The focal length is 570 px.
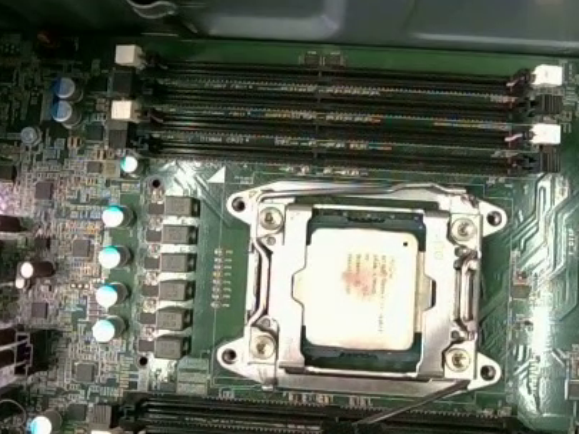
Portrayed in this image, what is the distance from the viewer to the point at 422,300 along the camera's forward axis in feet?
0.654

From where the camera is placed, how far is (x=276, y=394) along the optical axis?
20.8cm

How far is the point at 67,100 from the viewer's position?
21.3 cm

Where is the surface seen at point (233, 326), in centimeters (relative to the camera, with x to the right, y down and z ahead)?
(-2.0, 4.0, 21.0)

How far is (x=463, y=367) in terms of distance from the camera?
0.647ft

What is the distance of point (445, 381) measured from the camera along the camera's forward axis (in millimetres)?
202

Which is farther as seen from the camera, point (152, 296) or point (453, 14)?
point (152, 296)

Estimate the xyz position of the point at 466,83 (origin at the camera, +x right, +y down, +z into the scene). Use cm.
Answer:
(6.5, -4.9, 20.4)

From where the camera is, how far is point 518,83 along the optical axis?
0.645ft

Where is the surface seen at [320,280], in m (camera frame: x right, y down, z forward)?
(0.011, 0.023, 0.201)

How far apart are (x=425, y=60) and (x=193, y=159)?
94mm

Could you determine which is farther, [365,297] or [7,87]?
[7,87]

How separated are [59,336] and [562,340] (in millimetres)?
186

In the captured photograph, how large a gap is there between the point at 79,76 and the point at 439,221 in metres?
0.147

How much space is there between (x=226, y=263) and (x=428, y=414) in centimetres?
9.1

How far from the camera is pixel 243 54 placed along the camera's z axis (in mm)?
215

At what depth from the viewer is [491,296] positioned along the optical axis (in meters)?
0.204

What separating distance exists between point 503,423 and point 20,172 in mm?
201

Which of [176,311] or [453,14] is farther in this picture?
[176,311]

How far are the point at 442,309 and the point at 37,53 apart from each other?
18.1cm

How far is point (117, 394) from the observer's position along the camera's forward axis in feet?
0.697
